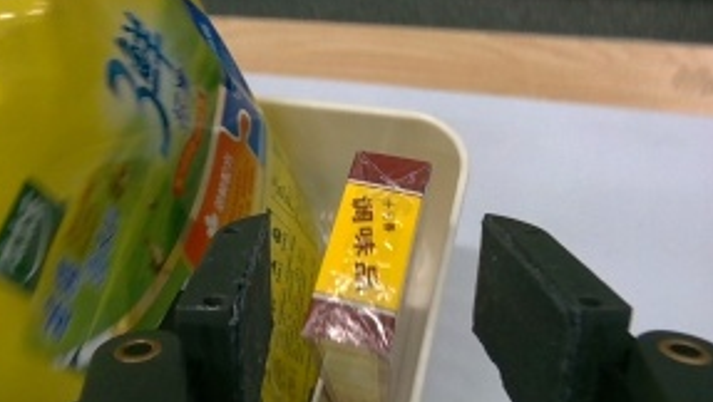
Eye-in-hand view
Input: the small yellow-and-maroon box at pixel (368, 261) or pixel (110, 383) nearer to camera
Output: pixel (110, 383)
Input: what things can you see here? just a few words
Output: yellow bag, small box, cream bin, black gripper fingers
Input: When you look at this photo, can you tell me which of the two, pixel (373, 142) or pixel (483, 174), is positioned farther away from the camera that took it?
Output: pixel (483, 174)
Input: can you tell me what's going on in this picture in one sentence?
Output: a gripper with two black fingers is over a cream bin that holds a small box with chinese writing and a big shiny food-style bag.
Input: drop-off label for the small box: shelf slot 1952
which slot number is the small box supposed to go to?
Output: it should go to shelf slot 1952.
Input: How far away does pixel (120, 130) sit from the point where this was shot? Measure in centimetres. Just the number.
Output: 11.5
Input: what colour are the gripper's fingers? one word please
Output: black
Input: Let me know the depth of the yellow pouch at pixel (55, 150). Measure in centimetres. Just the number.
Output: 10.1
